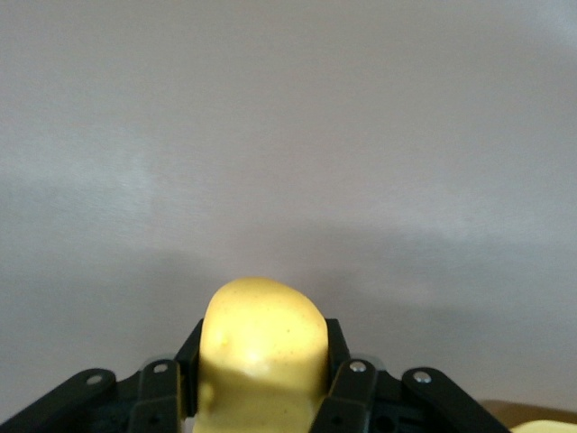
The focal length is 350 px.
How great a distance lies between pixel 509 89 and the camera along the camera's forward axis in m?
0.25

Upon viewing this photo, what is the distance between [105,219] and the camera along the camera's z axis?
9.58 inches

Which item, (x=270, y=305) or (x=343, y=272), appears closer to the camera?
(x=270, y=305)

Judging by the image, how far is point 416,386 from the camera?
0.10m

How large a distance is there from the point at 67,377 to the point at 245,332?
193mm

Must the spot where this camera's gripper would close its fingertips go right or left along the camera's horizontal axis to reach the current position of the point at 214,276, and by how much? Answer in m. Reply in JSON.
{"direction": "left", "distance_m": 0.044}

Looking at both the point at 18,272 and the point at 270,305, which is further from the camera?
the point at 18,272

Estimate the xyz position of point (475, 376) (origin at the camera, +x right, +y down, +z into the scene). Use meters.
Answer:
(0.134, 0.114, 0.252)

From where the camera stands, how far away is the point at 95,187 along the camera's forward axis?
243 mm

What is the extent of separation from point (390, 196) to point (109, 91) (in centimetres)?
21.2

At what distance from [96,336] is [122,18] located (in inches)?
8.80

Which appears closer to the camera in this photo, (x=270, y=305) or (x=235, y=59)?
(x=270, y=305)

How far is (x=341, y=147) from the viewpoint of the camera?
0.820ft

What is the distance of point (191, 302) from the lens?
0.24m

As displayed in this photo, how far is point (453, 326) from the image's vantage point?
0.25 meters

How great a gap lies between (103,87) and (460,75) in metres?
0.26

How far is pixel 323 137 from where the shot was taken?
24.9 centimetres

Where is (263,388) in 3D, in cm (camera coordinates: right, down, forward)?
(-0.9, 5.7, 11.9)

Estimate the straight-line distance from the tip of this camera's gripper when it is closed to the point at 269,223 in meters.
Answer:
0.10

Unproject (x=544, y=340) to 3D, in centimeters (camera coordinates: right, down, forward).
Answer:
(18.6, 8.8, 25.5)

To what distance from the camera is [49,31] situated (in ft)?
0.79

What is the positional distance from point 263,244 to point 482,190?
0.539ft

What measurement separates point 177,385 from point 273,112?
19.2 cm

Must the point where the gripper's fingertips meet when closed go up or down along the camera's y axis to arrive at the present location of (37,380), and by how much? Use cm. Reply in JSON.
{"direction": "down", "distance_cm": 4.8}

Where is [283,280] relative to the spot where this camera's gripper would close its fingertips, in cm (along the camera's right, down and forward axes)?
(0.5, -1.9, 8.4)
